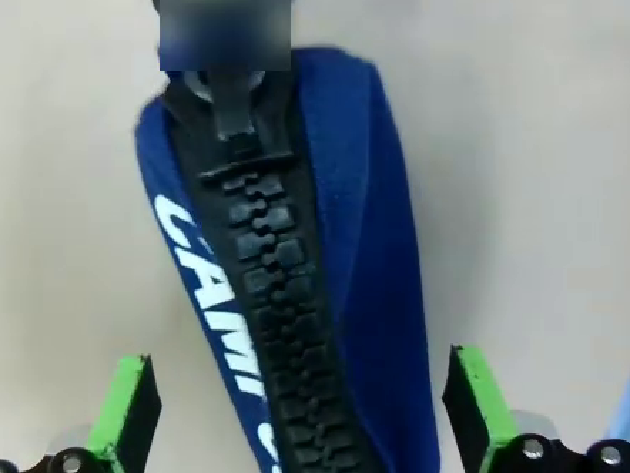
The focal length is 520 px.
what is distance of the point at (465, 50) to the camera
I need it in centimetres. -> It's 19.1 centimetres away.
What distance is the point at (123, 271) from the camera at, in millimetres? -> Roughly 200 millimetres.
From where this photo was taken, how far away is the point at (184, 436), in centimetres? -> It's 22.6 centimetres away.
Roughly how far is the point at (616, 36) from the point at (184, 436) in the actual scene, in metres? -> It's about 0.272 metres.
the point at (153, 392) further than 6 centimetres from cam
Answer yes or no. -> yes
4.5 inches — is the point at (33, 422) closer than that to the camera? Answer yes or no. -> no
